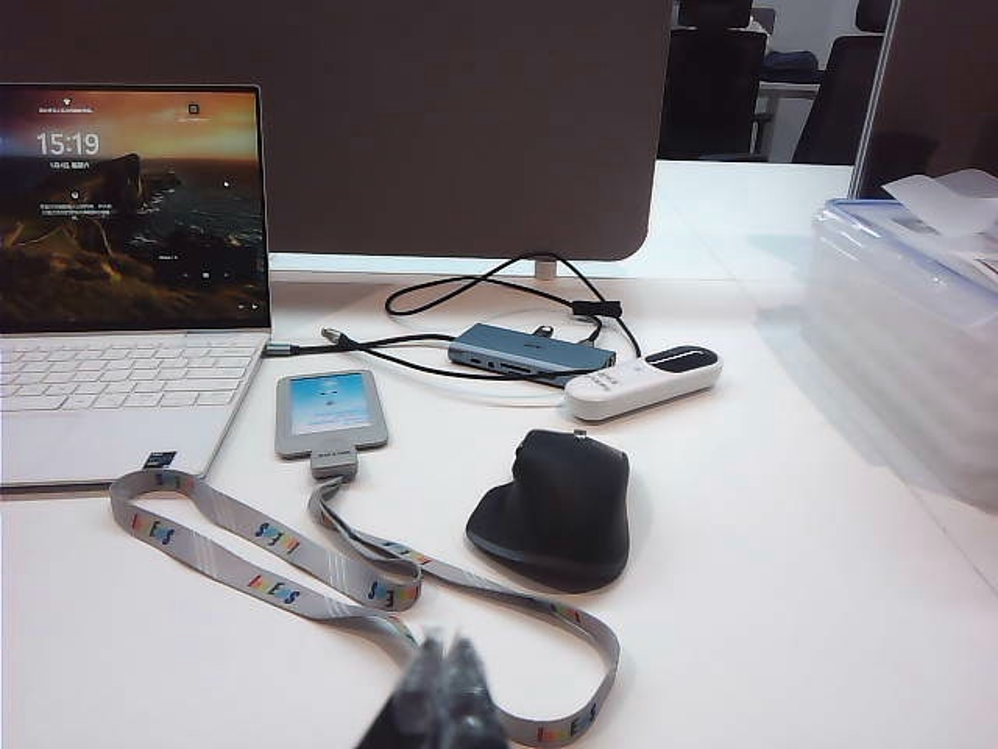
Judging by the image, how wide do you think the mouse is? Tell me briefly.
Answer: Approximately 0.067 m.
If you measured from the camera, would the grey-blue hub or the mouse be closer? Tell me briefly.
Answer: Should be the mouse.
Report the point-to-point distance between the charger plug near (331, 334) and the mouse near (554, 506). Tell me briefly.
Answer: My estimate is 0.307 m.
Looking at this photo, what's the depth of the charger plug? Tell me briefly.
Answer: 0.581 m or so.
